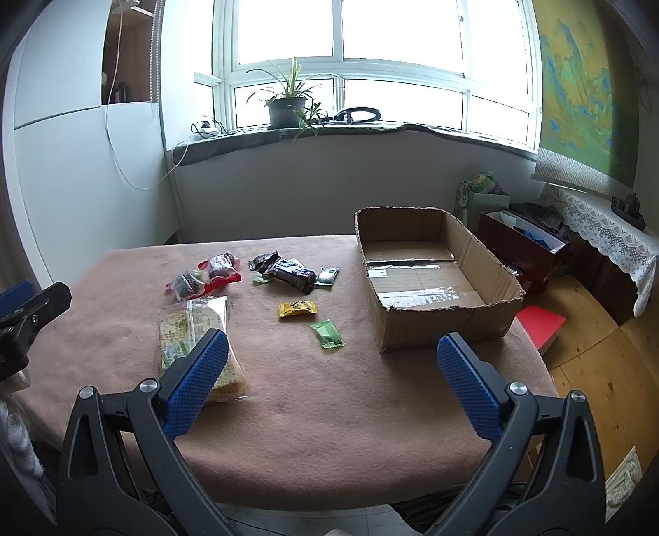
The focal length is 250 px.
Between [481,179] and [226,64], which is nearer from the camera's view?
[481,179]

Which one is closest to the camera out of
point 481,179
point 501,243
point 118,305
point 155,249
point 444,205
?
point 118,305

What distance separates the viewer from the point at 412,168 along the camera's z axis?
2.757ft

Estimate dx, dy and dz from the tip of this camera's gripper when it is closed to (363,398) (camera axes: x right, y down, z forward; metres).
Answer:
(0.028, 0.088, 0.075)

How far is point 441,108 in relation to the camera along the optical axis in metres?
1.372

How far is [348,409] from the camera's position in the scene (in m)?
0.196

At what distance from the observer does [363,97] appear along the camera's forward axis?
4.421ft

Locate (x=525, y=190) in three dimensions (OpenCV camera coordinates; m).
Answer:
(0.889, -0.320, 0.880)

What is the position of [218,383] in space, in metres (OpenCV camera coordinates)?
(-0.097, 0.106, 0.186)

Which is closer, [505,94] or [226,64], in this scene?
[226,64]

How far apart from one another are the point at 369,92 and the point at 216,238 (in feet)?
4.104

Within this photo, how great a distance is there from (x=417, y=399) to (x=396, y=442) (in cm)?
4.8

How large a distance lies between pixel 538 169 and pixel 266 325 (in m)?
1.214

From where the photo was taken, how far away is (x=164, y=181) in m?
0.763

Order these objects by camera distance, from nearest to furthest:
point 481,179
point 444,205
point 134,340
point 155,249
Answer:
point 134,340
point 155,249
point 481,179
point 444,205

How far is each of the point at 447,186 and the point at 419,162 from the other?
0.512 feet

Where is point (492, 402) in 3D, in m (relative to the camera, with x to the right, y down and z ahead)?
(0.051, 0.045, 0.059)

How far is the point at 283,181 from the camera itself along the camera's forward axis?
2.760ft

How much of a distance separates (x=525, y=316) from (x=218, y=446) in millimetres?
747

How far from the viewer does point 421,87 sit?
1299 millimetres

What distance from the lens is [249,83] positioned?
4.037ft

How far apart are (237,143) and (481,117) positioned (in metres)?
1.648

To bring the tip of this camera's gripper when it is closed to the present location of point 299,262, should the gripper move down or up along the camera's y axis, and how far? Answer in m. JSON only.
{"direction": "up", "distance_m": 0.033}

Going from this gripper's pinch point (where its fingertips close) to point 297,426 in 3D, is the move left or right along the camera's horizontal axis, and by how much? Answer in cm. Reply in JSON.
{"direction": "left", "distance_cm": 3.0}

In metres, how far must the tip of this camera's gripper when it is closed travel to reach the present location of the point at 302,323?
0.173

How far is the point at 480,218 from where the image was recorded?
0.754 metres

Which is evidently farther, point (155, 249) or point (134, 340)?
point (155, 249)
